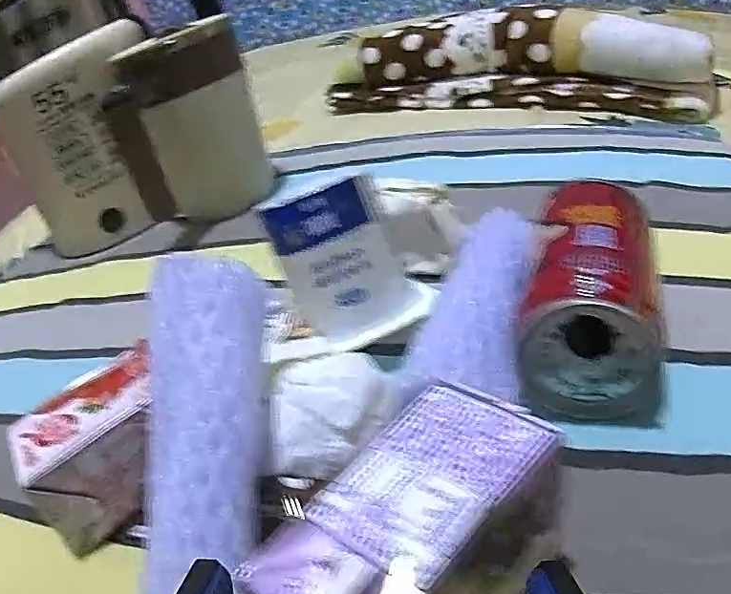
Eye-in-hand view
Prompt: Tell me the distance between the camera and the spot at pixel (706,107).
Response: around 58.8 centimeters

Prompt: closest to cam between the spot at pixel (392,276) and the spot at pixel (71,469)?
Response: the spot at pixel (71,469)

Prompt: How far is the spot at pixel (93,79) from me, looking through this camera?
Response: around 36.6 centimeters

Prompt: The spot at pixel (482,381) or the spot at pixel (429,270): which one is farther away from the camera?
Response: the spot at pixel (429,270)

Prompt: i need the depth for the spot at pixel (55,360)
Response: around 30.3 centimeters

